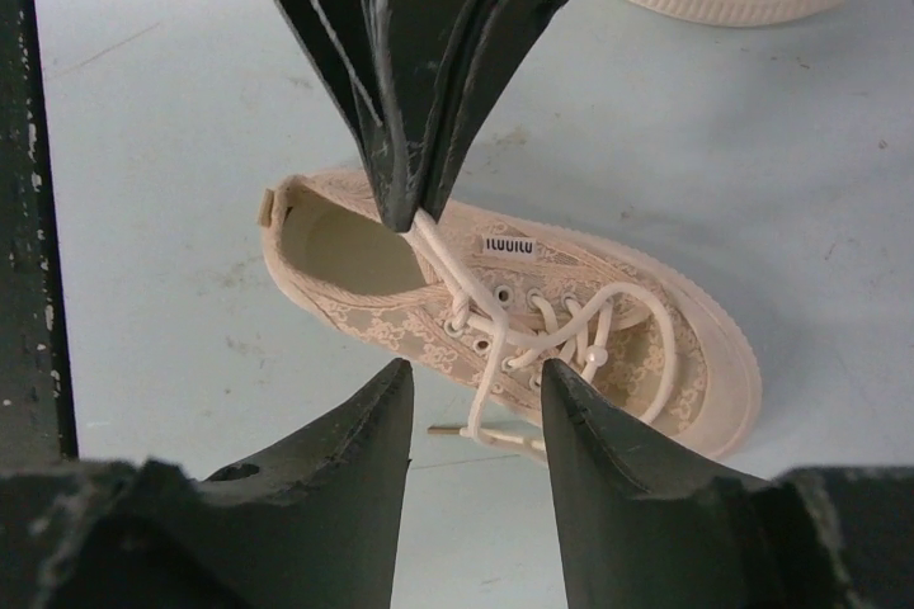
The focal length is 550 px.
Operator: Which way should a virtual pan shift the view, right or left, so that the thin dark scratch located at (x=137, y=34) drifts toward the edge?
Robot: right
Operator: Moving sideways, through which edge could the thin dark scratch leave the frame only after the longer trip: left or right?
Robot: right
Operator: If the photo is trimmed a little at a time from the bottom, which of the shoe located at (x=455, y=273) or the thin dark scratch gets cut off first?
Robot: the shoe
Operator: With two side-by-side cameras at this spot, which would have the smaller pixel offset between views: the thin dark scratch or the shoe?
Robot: the thin dark scratch
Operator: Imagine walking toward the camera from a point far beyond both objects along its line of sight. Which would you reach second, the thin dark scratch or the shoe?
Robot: the shoe
